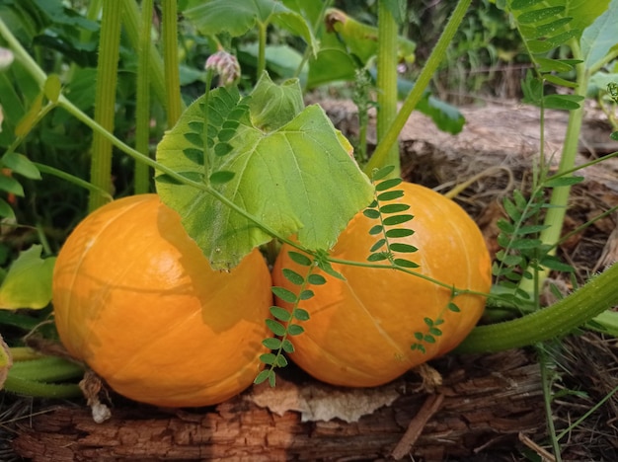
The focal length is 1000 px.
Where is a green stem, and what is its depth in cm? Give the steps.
Position in the image: (565, 165)
Opposite edges: (537, 291), (579, 44)
Span in the image = √((579 − 537)² + (291 − 44)²) = 251 px
Actual span ≈ 23.7 cm
Depth = focal length × actual span ÷ span in the image = 1000 × 23.7 ÷ 251 = 94.4 cm
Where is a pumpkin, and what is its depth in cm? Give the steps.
Position in the image: (159, 307)
Opposite edges: (66, 240), (254, 376)
Span in the image = √((254 − 66)² + (376 − 240)²) = 232 px
Actual span ≈ 17.6 cm
Depth = focal length × actual span ÷ span in the image = 1000 × 17.6 ÷ 232 = 75.9 cm
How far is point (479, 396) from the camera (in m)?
0.826
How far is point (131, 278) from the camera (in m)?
0.745
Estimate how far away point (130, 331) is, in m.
0.746
